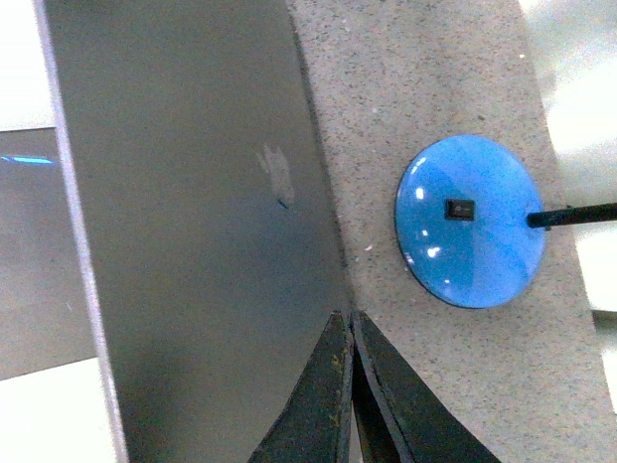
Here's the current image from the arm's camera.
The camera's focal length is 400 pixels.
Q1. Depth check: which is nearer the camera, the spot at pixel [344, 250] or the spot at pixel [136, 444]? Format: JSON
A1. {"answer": "spot at pixel [136, 444]"}

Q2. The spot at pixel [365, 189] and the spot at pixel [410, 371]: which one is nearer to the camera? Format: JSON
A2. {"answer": "spot at pixel [410, 371]"}

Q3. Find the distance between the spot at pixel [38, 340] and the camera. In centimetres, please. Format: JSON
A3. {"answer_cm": 21.7}

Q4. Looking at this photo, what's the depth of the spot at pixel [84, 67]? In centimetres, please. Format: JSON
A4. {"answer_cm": 9.9}

